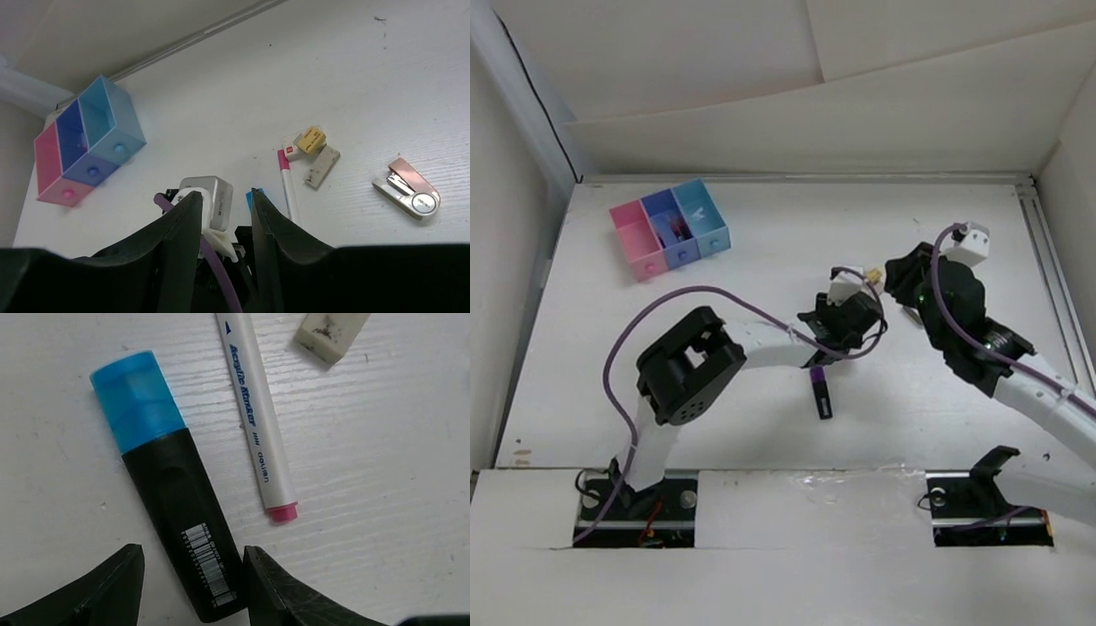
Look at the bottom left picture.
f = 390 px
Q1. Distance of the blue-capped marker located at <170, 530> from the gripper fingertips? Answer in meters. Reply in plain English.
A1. The gap between the jaw tips and the blue-capped marker located at <170, 530> is about 0.013 m.

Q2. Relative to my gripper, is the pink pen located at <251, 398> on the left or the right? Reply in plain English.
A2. Horizontally, the pink pen located at <251, 398> is offset from the gripper to the right.

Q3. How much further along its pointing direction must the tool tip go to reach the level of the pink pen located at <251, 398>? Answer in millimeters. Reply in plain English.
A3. Along the gripper's pointing direction, the pink pen located at <251, 398> lies ahead of the fingertips by 46 mm.

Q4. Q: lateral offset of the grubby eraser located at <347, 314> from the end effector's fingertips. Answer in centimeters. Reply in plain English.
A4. Lining my fingers up with the grubby eraser located at <347, 314> takes a sideways move of 6.0 cm to the right.

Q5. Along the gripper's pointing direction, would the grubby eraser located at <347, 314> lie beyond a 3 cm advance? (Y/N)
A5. Y.

